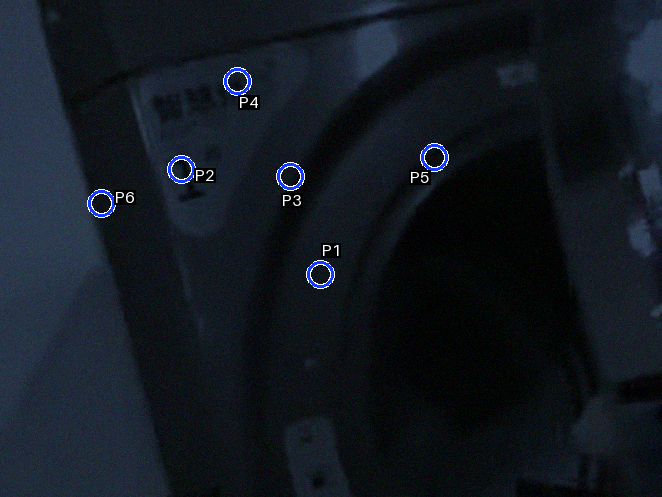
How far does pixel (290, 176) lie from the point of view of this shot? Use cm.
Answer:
57.4 centimeters.
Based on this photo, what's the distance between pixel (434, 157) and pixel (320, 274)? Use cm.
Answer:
12.8 centimeters.
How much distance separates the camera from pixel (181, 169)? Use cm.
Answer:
56.6 centimeters.
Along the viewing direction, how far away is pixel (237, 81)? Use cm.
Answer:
58.9 centimeters.
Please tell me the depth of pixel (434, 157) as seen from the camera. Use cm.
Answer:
60.6 centimeters.
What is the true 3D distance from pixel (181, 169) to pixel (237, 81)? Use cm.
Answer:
7.7 centimeters.
